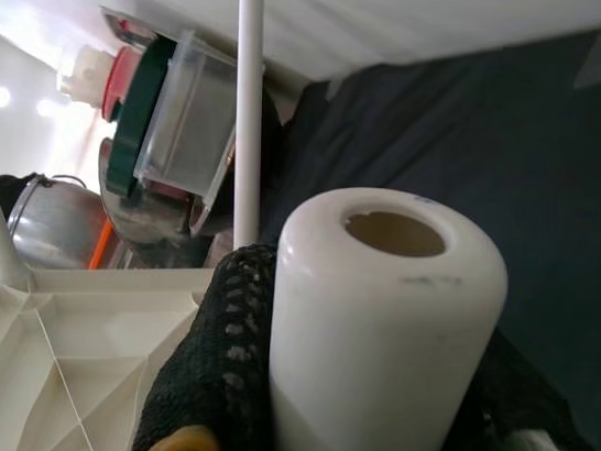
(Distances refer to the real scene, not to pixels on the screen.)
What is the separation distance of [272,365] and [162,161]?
759mm

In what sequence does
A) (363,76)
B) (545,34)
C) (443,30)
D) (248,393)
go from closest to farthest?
(248,393) < (545,34) < (443,30) < (363,76)

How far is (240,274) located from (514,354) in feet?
0.144

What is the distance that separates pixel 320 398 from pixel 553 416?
0.102 feet

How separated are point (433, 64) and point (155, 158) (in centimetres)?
52.6

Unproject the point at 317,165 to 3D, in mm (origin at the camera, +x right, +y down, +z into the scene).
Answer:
(20, -73, 547)

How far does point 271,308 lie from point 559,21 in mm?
320

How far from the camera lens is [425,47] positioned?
42.8cm

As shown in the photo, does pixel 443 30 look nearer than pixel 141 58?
Yes

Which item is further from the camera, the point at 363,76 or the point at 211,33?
the point at 211,33

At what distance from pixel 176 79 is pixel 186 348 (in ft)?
2.511

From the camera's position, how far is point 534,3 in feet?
0.998

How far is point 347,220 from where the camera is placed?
0.064 metres

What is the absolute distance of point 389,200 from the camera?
2.68 inches

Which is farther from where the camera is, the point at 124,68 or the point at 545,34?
the point at 124,68

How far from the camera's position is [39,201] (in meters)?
1.145

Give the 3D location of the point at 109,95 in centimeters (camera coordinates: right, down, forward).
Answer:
(-34.7, -23.6, 80.7)

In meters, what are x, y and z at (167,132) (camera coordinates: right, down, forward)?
(-0.228, -0.159, 0.763)

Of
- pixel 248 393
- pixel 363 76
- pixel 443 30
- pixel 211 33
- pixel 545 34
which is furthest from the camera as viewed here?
pixel 211 33

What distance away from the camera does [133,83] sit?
751 millimetres

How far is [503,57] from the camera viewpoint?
31.1 cm

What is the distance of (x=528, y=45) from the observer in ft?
0.962

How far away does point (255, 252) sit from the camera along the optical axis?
79 millimetres
